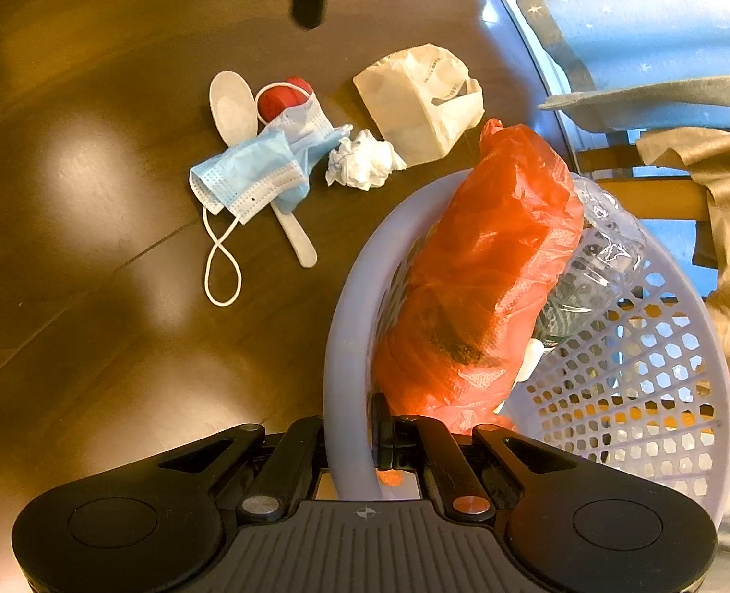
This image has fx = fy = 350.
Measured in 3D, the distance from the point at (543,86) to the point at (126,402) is 804 millimetres.
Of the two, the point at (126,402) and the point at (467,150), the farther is the point at (467,150).
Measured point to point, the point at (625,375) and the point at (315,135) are 277 millimetres apart.
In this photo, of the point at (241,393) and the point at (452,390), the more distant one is the point at (241,393).
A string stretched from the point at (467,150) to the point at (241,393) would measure 353 millimetres.
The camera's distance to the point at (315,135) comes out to 235 millimetres.
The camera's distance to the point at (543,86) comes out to 565 millimetres.
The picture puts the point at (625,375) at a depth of 198 millimetres.
